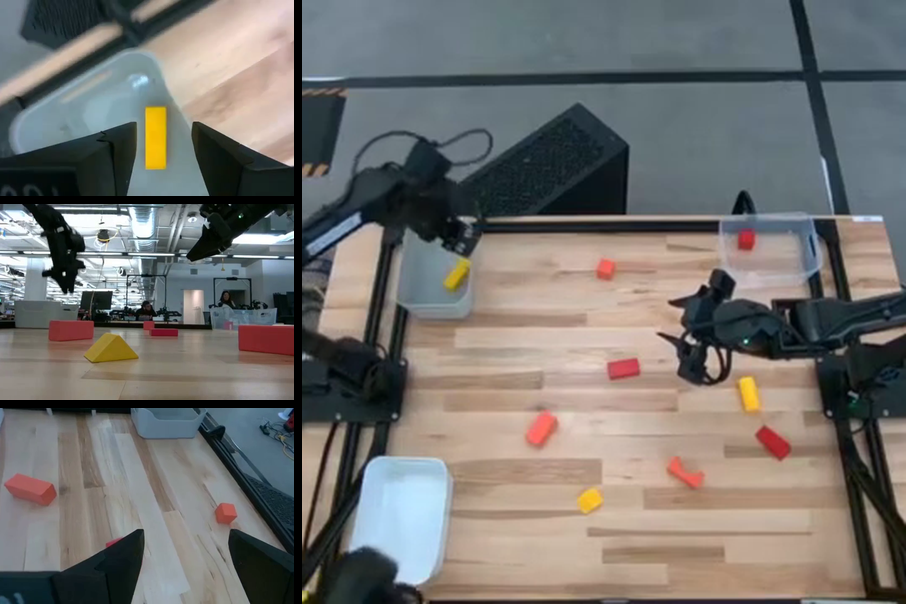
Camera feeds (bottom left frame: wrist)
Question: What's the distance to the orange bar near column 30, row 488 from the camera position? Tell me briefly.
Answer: Looks like 28.4cm.

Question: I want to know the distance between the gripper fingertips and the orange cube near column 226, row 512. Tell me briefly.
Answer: Looks like 25.7cm.

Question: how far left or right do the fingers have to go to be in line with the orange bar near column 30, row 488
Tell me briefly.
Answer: Best guess: 24.0cm to the left.

